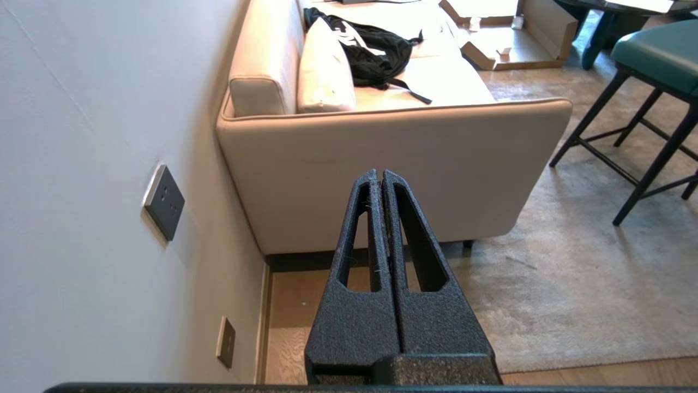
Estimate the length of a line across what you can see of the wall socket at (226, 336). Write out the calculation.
Physical size ≈ 9.0 cm
Edge pixels: (223, 364), (228, 320)
Size in pixels = √((228 − 223)² + (364 − 320)²) = 44 px
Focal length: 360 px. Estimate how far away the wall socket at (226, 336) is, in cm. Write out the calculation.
Distance = focal length × physical size ÷ size in pixels = 360 × 9.0 ÷ 44 = 73.6 cm
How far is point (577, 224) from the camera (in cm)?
141.6
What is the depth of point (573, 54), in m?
2.332
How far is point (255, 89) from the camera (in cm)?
76.4
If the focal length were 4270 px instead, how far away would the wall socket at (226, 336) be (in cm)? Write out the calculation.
Distance = focal length × physical size ÷ size in pixels = 4270 × 9.0 ÷ 44 = 873.4 cm
